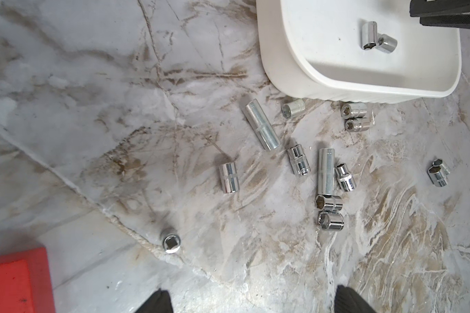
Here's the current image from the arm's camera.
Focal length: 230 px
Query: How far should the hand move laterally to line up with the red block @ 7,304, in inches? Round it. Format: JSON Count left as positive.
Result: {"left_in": 6}
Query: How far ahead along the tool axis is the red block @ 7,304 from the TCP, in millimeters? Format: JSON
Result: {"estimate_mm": 23}
